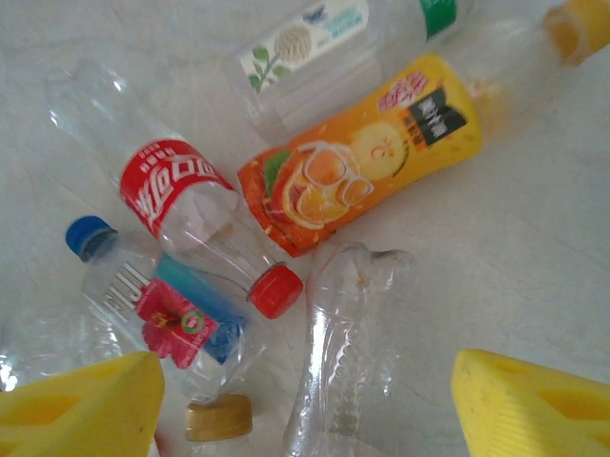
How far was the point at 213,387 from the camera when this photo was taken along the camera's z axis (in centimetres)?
21.0

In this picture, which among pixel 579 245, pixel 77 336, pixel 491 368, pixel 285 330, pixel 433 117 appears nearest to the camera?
pixel 491 368

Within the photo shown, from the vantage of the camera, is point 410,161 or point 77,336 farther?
point 77,336

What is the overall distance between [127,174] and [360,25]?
0.531 feet

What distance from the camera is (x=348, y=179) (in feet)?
0.63

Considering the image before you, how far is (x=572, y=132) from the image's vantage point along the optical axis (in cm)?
21.3

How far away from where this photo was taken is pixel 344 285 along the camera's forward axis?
0.633 feet

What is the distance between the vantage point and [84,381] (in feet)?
0.24

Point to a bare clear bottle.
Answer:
(353,352)

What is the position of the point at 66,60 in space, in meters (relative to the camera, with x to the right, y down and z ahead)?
(-0.221, -0.160, 0.349)

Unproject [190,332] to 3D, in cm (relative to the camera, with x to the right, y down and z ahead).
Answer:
(-6.2, 5.8, 21.1)

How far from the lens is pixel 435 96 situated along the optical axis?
179 mm

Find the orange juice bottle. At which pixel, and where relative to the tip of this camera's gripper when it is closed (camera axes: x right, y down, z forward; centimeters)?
(367, 162), offset (3.2, -6.9, 9.7)

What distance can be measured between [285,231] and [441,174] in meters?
0.11

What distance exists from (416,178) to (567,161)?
9.2cm

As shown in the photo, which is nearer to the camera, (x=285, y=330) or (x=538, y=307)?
(x=538, y=307)

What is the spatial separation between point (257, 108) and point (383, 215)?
4.03 inches

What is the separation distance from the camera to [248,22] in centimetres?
29.1

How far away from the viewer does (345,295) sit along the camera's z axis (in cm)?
19.3
